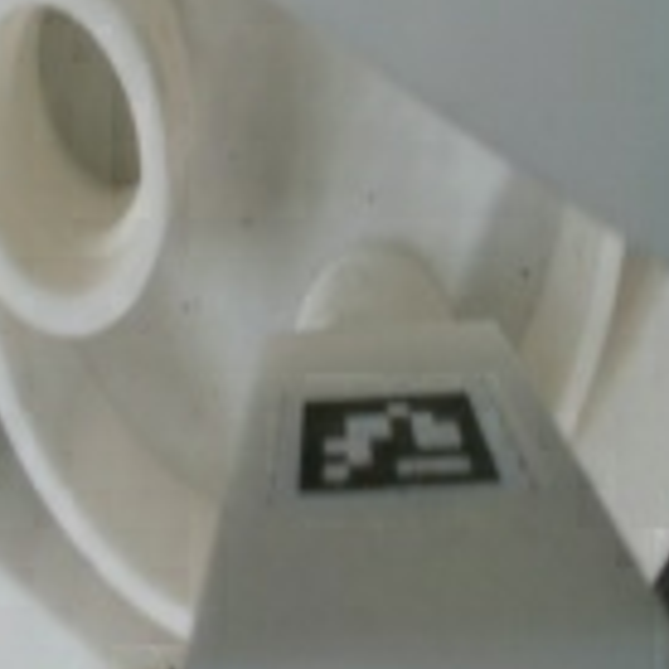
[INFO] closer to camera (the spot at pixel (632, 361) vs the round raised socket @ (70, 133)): The spot at pixel (632, 361).
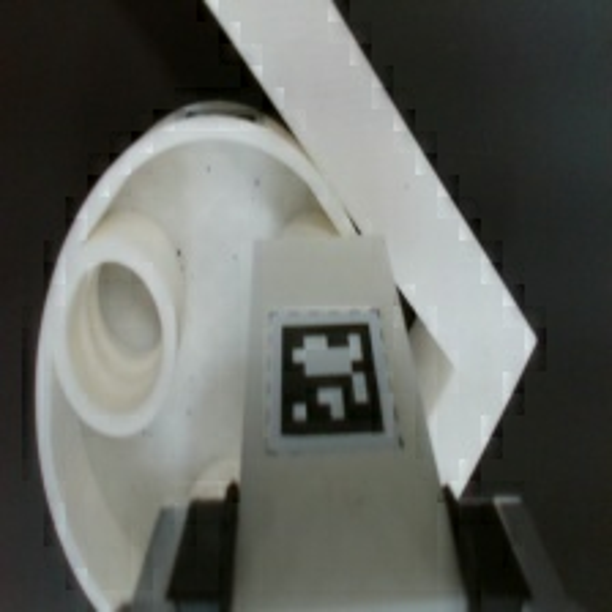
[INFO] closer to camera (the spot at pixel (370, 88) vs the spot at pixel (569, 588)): The spot at pixel (370, 88).
